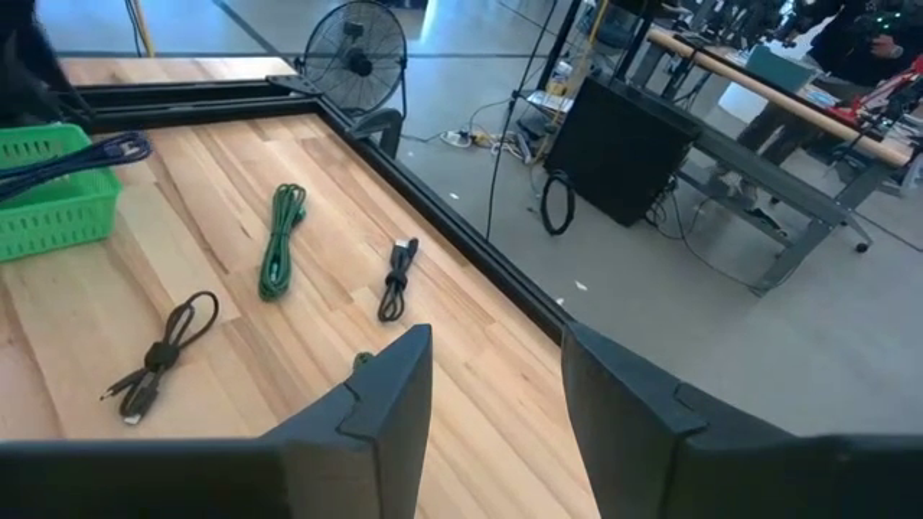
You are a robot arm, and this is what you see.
Determine the axial distance between the fingertips and the green basket seen at (59, 215). (in m)
I'd say 0.264 m.

Must the end effector translate rightward to align with the green basket seen at (59, 215)? Write 1 for yes and 0 for no.
0

